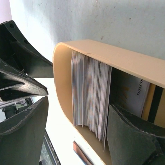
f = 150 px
Estimate the left/right move needed to align the gripper with the yellow oval tray near (143, 65).
(A) 1.8 inches to the left
(B) 1.8 inches to the right
B
